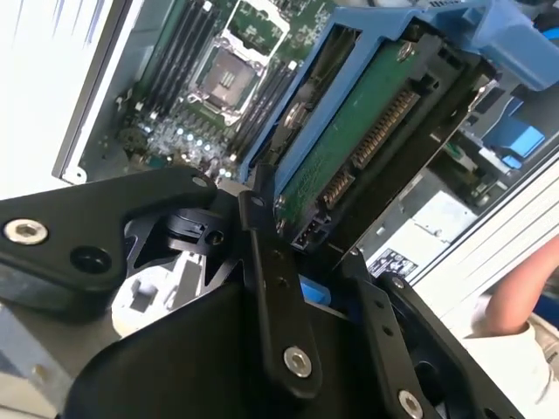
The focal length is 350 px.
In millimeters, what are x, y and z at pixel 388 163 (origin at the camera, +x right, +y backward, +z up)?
(32, -102, 13)

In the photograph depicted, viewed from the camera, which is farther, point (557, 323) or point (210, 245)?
point (557, 323)

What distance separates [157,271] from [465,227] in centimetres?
49.6

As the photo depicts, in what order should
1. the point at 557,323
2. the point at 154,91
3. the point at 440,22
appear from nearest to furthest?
the point at 440,22
the point at 154,91
the point at 557,323

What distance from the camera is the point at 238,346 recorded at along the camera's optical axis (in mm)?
72

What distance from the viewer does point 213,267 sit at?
0.356ft

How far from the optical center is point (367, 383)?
0.076 m

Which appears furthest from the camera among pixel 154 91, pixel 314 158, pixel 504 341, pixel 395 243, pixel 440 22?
pixel 504 341

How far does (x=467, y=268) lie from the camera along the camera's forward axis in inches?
16.77

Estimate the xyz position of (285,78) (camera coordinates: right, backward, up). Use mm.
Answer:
(9, -446, 168)

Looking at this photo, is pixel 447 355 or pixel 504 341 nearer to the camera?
pixel 447 355

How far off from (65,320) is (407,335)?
9.3cm

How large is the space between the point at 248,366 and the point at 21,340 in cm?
4.1

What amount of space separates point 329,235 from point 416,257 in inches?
13.19

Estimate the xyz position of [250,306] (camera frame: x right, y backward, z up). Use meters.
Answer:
(-0.006, -0.078, -0.022)

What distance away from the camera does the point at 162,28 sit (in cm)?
41.6

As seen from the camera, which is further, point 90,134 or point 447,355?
point 90,134

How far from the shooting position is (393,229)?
40.2cm

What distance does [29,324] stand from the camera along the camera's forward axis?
2.36 inches

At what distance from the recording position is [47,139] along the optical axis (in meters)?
0.344

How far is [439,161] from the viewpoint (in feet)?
1.536

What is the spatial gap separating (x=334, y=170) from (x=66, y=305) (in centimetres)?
7.9

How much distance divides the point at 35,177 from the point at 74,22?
168 millimetres
